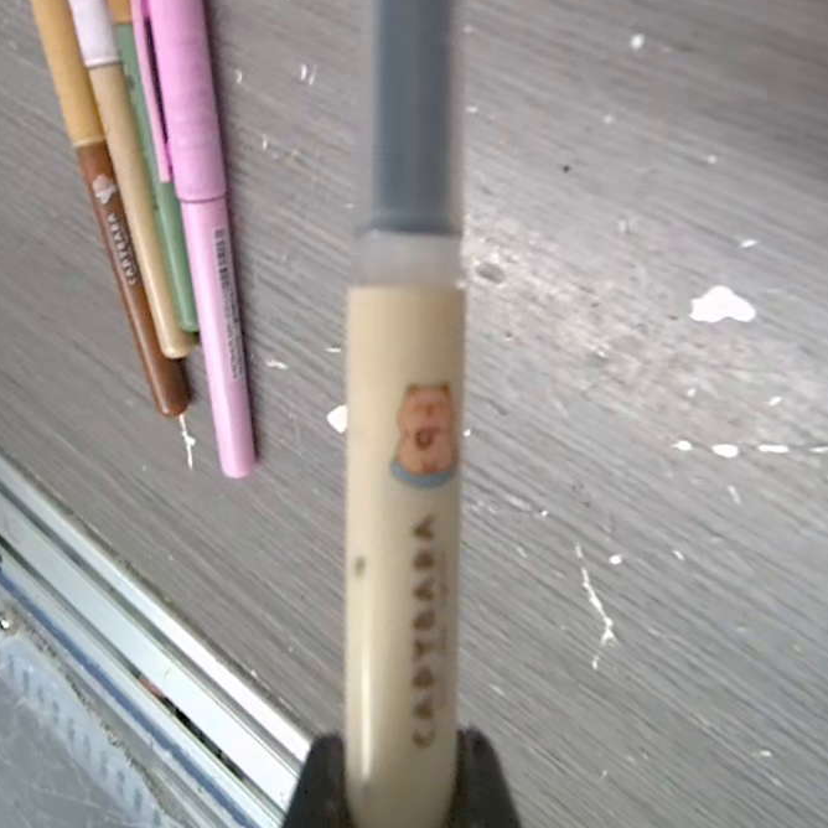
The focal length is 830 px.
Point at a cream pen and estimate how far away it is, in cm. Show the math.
Location: (404, 341)
Opposite edges: (348, 421), (461, 421)
Size in the image = 461 - 348 = 113 px
Real size ~ 1.0 cm
Distance from the camera = focal length * real size / size in the image = 830 * 1.0 / 113 = 7.3 cm
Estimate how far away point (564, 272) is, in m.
0.177
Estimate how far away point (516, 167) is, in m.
0.177
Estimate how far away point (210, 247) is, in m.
0.225
